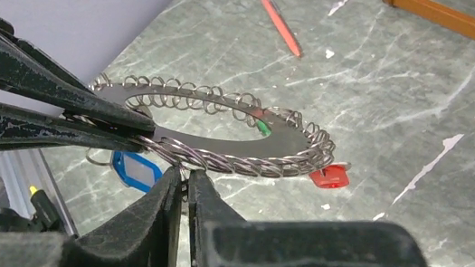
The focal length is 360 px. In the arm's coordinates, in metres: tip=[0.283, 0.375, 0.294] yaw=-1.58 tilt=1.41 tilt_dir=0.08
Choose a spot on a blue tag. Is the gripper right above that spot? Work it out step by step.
Blue tag: pixel (135, 170)
Spot straight below the gripper: (319, 265)
Error right in the image ≈ -0.047 m
Error up in the image ≈ 0.018 m
Image right, in the arm's axes = (cos(yaw), sin(yaw)) = (cos(-1.58), sin(-1.58)) = (-0.009, -1.000)
Image up, in the arm's axes = (-sin(yaw), cos(yaw)) = (1.000, -0.009)
Move = error right × image right + error up × image up = -0.047 × (-0.009, -1.000) + 0.018 × (1.000, -0.009) = (0.018, 0.047) m
Target = tip + move = (0.283, 0.375) + (0.018, 0.047) = (0.301, 0.422) m
Length of the move = √(0.018² + 0.047²) = 0.050 m
Lined up (within 0.02 m)? 0.050 ≥ 0.02, so no
